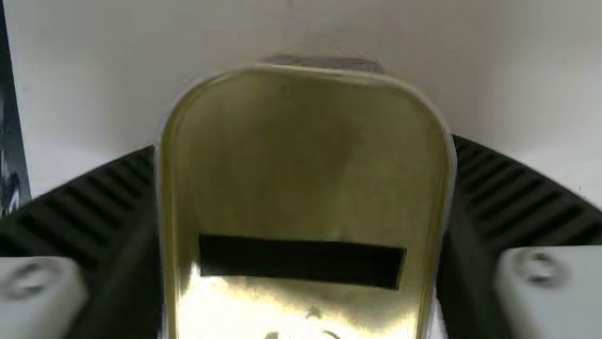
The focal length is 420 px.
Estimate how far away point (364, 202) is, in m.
0.083
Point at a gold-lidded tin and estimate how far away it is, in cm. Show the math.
Pixel: (290, 163)
Edges: (160, 215), (446, 215)
Size in pixels = 446 − 160 = 286 px
Physical size ≈ 5.4 cm
Depth = focal length × physical size / size in pixels = 420 × 5.4 / 286 = 7.9 cm
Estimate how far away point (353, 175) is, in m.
0.080
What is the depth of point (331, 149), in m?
0.078
